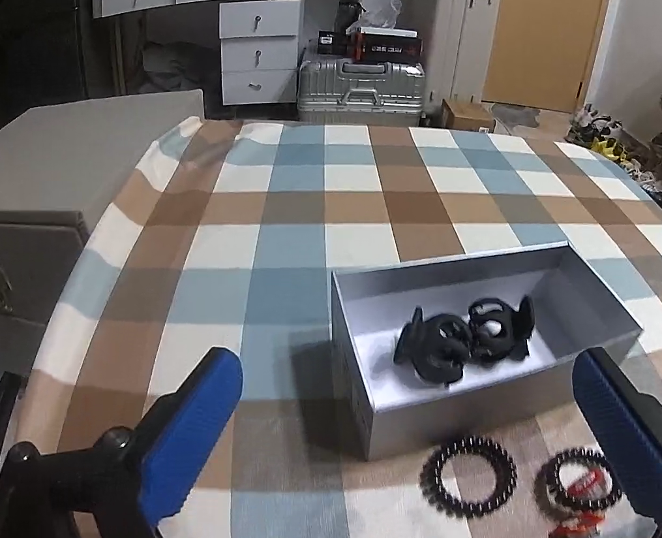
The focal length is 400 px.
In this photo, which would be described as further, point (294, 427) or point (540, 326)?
point (540, 326)

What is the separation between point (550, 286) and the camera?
285mm

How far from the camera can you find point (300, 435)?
22.8cm

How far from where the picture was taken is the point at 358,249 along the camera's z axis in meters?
0.361

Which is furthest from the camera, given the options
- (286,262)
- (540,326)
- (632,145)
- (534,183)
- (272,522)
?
(632,145)

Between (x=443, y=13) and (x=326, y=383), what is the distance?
5.245 ft

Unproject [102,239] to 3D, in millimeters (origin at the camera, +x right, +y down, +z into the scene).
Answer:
(-220, -23, 337)

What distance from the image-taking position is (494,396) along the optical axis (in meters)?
0.189

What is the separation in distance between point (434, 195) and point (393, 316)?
0.209 metres

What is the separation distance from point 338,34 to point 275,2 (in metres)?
0.298

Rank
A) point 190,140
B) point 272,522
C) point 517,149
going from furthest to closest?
point 517,149
point 190,140
point 272,522

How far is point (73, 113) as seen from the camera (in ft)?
1.784

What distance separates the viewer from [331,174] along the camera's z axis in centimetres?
46.7

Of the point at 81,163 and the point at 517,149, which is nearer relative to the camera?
the point at 81,163

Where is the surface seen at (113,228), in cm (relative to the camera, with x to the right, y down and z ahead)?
(-21.7, -3.5, 35.3)

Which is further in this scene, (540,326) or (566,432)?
(540,326)

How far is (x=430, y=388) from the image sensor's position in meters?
0.248

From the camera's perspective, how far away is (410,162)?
1.617ft

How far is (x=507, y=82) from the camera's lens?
6.598 feet

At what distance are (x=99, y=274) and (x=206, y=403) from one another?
0.288 m

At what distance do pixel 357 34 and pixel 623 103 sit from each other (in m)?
1.669

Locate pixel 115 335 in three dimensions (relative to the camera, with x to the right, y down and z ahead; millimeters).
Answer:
(-170, 53, 280)

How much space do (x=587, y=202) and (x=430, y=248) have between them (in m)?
0.252
